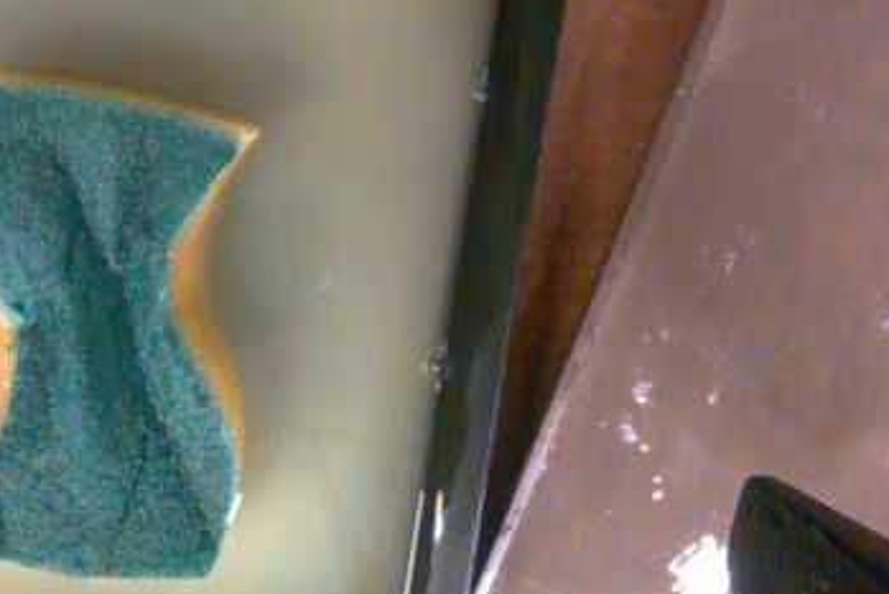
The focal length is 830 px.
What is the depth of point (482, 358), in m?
0.23
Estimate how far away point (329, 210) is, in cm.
22.7
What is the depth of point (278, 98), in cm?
22.1
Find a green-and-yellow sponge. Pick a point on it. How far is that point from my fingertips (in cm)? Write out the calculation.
Where the fingertips would meet: pixel (320, 530), depth: about 9.5 cm
Green-and-yellow sponge: pixel (92, 322), depth: about 19.2 cm
Forward = object depth - fingertip depth = 19.2 - 9.5 = 9.7 cm
Right of the fingertips: about -5.4 cm
Down from the fingertips: about -1.4 cm
Straight-line distance = sqrt(forward^2 + right^2 + down^2) = sqrt(9.7^2 + (-5.4)^2 + (-1.4)^2) = 11.2 cm
